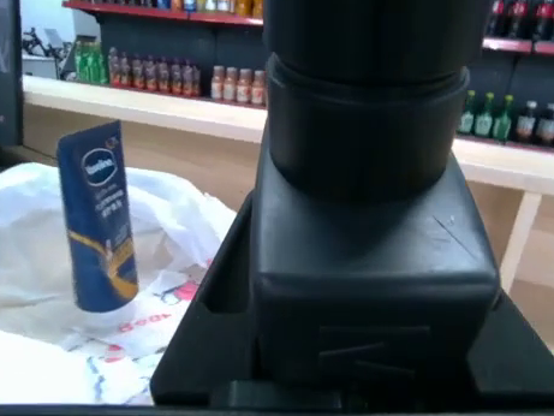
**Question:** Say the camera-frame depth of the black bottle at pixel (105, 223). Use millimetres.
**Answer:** Roughly 365 millimeters

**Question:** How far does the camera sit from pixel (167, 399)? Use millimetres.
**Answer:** Roughly 67 millimeters

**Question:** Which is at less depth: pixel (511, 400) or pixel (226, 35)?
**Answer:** Pixel (511, 400)

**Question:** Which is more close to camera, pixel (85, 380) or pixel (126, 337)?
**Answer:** Pixel (85, 380)

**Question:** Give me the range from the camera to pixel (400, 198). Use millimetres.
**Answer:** Roughly 67 millimeters

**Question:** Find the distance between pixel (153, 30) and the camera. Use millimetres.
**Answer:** Roughly 2175 millimeters

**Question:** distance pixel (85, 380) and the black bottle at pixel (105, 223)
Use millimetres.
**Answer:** Roughly 130 millimeters

